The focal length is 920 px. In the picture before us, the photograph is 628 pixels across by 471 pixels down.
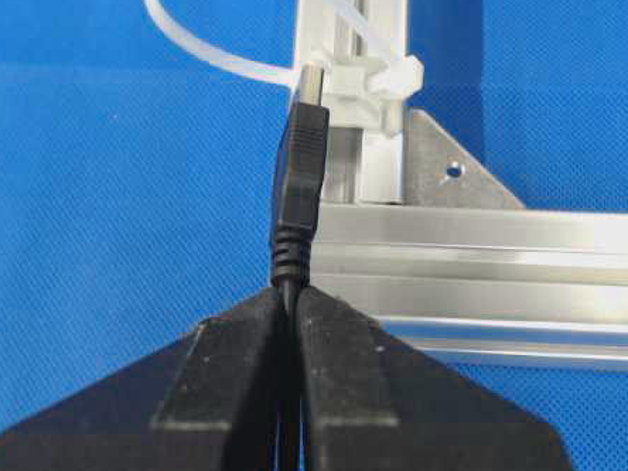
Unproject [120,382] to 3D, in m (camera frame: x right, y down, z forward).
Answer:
(-0.020, 0.015, 0.094)

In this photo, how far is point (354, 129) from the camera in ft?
0.752

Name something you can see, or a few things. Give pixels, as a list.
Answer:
- wire [303, 195]

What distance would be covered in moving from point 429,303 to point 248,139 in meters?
0.082

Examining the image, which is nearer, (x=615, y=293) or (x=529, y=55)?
(x=615, y=293)

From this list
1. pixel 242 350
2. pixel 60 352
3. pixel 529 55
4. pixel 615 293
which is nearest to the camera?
pixel 242 350

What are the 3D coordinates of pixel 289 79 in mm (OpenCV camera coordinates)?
(-6, -38, 224)

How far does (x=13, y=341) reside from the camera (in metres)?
0.235

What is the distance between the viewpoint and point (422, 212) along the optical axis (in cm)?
21.5

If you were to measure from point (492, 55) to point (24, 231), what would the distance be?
0.465 ft

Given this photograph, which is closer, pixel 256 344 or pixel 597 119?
pixel 256 344

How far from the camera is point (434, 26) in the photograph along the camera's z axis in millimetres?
276

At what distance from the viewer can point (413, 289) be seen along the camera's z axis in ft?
0.684

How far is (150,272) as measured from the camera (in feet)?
0.797

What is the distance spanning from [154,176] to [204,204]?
0.056 ft

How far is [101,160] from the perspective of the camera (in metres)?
0.259

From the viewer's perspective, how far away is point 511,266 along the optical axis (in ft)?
0.692

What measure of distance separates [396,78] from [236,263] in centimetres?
6.4
